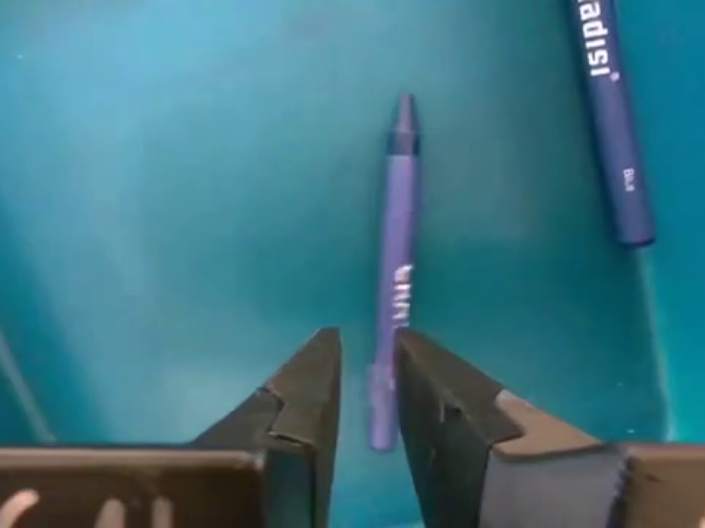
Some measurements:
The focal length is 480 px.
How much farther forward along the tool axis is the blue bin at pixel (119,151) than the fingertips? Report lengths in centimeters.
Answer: 2.3 cm
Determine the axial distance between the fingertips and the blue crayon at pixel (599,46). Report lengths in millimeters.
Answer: 11 mm
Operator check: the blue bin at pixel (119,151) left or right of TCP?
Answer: left
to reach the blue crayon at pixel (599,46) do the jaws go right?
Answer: yes
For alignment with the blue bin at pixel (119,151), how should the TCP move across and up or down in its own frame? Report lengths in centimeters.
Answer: left: 6.2 cm, up: 4.2 cm
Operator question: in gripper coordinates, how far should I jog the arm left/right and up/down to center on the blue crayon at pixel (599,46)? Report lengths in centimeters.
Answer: right: 4.6 cm, up: 6.5 cm
